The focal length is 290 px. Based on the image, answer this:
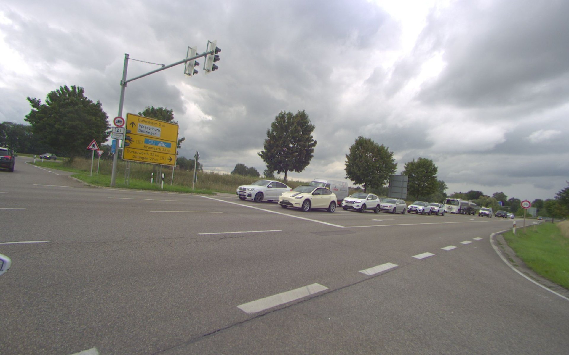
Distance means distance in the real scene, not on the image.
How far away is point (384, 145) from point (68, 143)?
155 ft

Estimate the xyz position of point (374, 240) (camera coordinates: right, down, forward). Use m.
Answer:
(2.96, 1.78, 9.79)

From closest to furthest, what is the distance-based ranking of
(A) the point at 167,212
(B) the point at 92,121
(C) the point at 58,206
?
(C) the point at 58,206 → (A) the point at 167,212 → (B) the point at 92,121

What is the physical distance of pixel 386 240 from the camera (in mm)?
10250

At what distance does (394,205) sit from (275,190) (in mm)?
13315

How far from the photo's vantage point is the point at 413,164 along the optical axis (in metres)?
64.4

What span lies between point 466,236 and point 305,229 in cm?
995

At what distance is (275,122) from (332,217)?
25.6 metres

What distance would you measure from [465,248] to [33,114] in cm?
5057

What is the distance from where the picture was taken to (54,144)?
3995 centimetres

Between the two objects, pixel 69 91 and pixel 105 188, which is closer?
pixel 105 188

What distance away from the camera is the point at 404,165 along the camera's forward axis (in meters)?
66.3

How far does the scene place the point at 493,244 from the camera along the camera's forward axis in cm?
1310

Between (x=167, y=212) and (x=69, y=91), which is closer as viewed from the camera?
(x=167, y=212)

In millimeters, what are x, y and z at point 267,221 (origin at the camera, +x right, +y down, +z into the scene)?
(-702, 1298, 11004)

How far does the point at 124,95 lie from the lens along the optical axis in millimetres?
17084

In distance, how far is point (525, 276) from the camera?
7477 millimetres

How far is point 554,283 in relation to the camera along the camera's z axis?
280 inches

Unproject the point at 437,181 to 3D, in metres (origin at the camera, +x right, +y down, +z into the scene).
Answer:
(31.95, -0.89, 61.61)

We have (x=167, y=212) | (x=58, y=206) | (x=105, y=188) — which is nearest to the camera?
(x=58, y=206)

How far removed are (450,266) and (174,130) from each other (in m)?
18.3

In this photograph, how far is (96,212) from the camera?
815 centimetres
